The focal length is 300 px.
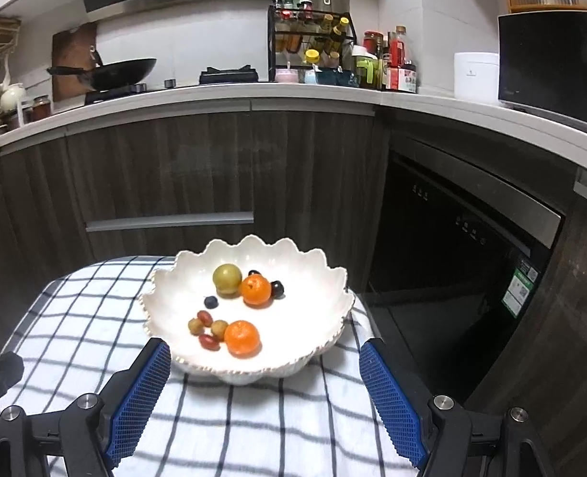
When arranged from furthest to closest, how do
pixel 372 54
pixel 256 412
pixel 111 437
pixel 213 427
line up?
1. pixel 372 54
2. pixel 256 412
3. pixel 213 427
4. pixel 111 437

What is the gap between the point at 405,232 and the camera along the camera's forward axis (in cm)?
76.4

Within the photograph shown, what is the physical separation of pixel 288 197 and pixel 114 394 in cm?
84.9

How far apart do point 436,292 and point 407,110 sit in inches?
17.98

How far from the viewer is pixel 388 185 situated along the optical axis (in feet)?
2.769

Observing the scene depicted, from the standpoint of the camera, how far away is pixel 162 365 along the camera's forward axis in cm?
9.6

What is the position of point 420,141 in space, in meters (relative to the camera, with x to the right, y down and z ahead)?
(0.310, -0.235, 0.642)

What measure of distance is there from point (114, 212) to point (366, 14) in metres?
1.281

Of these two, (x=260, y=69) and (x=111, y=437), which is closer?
(x=111, y=437)

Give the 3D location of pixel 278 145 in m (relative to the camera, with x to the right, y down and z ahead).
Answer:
(-0.039, -0.267, 0.818)

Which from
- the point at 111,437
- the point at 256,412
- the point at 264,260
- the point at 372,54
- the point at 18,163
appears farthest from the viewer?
the point at 372,54

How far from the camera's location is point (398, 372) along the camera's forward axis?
8.8cm

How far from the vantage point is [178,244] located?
2.991ft

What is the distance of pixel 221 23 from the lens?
40.96 inches

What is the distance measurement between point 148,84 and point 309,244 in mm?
1035

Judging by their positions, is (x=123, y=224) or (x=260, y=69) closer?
(x=123, y=224)

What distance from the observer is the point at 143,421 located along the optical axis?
0.073 metres

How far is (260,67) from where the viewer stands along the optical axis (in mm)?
1175

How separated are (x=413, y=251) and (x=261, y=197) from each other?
1.524ft

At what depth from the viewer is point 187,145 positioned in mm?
776

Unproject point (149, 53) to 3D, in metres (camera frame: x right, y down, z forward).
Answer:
(-0.628, -0.871, 1.045)

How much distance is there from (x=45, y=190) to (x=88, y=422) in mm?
1065

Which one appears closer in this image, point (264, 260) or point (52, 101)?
point (264, 260)
